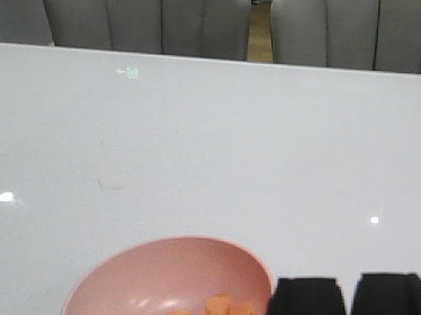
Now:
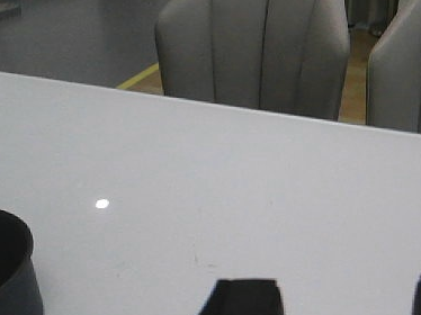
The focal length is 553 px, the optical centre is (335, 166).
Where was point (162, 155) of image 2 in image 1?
[57, 98]
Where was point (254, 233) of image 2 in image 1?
[161, 158]
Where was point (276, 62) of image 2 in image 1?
[177, 19]
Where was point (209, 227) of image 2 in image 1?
[113, 157]
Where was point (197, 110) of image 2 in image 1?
[92, 57]
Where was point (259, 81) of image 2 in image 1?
[161, 40]
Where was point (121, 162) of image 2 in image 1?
[11, 107]
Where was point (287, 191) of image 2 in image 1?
[193, 122]
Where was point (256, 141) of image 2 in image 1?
[157, 81]
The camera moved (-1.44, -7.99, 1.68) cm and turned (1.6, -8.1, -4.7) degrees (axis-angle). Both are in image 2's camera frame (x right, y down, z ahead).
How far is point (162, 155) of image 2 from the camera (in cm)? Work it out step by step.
In image 1: (57, 98)
Lens distortion: small
With the camera's turn undone = (57, 98) rotated by (-1.6, 8.1, 4.7) degrees = (155, 99)
Parallax in y = 99 - 155 = -56 px
Pixels from centre = 99 - 166 = -67 px
Depth = (focal length * move down - pixels from centre * move ahead) / parallax = (553 * (-7.99) - (-67) * 1.68) / (-56) = (-4418.47 - (-112.56)) / (-56) = -4305.91 / (-56) = 76.9 cm
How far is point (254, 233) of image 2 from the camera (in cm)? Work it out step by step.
In image 1: (161, 158)
Lens distortion: small
With the camera's turn undone = (161, 158) rotated by (-1.6, 8.1, 4.7) degrees = (244, 163)
Parallax in y = 163 - 233 = -70 px
Pixels from centre = 163 - 166 = -3 px
Depth = (focal length * move down - pixels from centre * move ahead) / parallax = (553 * (-7.99) - (-3) * 1.68) / (-70) = (-4418.47 - (-5.04)) / (-70) = -4413.43 / (-70) = 63.0 cm
